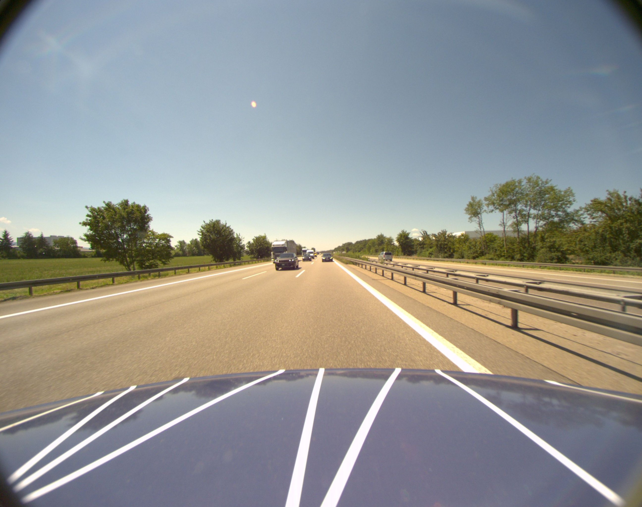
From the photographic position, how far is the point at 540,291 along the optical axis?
5644 mm

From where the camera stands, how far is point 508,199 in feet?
97.2

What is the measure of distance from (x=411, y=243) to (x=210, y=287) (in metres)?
68.9

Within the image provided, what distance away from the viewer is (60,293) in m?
11.1

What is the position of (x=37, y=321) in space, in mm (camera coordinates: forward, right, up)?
(6408, -8092, -1860)

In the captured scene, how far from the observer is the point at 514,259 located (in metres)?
32.2

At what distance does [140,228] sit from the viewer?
2159 centimetres

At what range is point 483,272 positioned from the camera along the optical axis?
19.3 metres

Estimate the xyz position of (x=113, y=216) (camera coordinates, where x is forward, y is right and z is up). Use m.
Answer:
(20.51, -18.99, 3.59)

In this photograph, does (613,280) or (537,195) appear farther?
(537,195)

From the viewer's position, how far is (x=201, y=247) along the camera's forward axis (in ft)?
126

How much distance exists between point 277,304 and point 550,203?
35548 millimetres

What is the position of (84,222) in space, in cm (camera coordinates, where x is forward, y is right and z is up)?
(2009, -2120, 299)

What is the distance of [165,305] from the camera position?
801 centimetres

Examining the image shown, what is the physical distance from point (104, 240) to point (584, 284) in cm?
3513

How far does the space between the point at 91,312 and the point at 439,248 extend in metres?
53.3

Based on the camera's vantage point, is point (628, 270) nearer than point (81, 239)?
Yes

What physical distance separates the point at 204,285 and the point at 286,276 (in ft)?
17.8

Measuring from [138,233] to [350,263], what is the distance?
72.8 ft

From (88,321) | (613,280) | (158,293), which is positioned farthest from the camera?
(613,280)

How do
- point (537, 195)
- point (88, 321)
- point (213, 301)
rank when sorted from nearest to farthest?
point (88, 321)
point (213, 301)
point (537, 195)

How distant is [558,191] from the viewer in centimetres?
2659

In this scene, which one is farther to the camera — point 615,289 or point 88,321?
point 615,289
